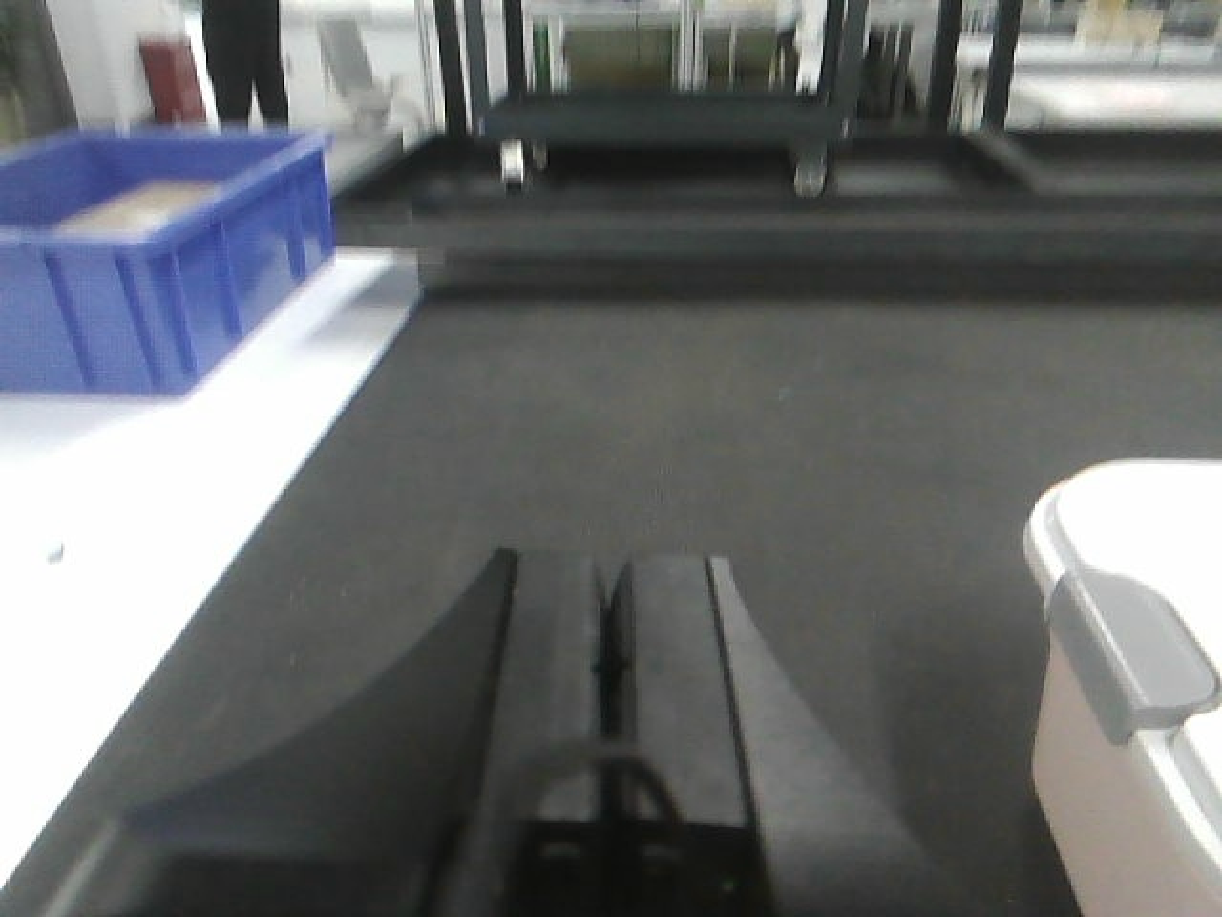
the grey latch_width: 1.3 inches
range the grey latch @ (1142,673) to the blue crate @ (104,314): 31.2 inches
